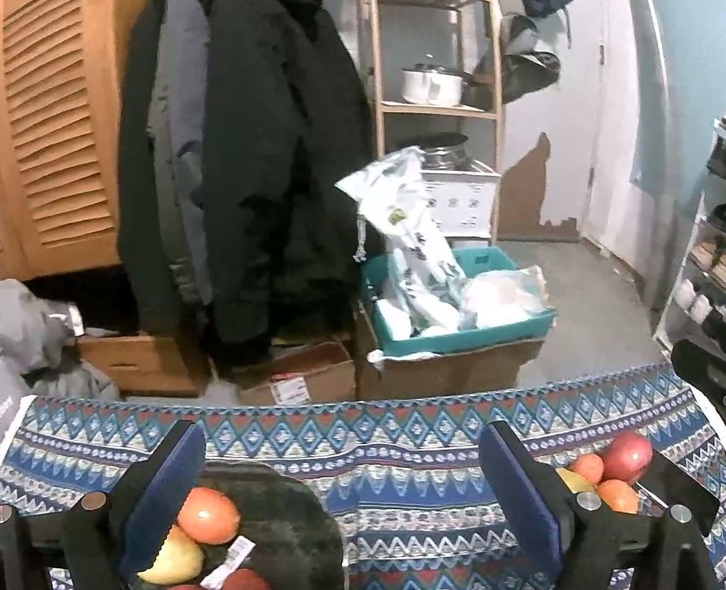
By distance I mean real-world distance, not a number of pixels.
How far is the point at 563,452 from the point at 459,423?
151mm

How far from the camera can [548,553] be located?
0.059 metres

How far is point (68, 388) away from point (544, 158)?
2.085 metres

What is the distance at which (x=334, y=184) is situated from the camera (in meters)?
0.632

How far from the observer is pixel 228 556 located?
292 mm

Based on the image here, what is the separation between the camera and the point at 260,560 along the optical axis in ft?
0.959

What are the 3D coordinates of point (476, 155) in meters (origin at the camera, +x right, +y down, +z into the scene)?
(0.363, -0.446, 1.087)

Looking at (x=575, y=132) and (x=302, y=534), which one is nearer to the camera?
(x=302, y=534)

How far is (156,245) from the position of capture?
1.940 feet

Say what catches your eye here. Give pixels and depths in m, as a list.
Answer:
- dark plate (295,523): 0.314 m
- yellow fruit (170,562): 0.239 m

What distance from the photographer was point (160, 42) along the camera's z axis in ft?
1.544

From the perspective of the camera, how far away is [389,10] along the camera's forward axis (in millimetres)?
839

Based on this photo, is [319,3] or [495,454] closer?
[495,454]

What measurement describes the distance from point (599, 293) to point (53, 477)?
1.855m

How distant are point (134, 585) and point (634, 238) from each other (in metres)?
2.127

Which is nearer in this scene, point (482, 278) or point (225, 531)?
point (225, 531)

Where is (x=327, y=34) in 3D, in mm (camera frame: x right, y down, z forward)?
(-76, -645, 746)

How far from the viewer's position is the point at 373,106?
75.8cm
